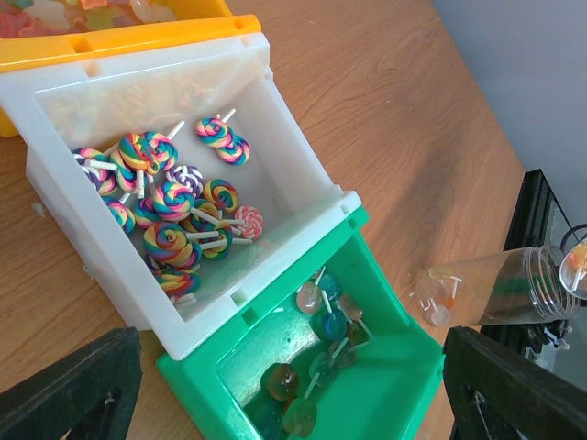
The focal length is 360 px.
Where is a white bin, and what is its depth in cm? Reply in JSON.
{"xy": [66, 107], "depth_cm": 15.0}
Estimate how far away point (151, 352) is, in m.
0.202
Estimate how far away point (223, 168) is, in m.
0.261
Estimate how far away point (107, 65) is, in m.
0.148
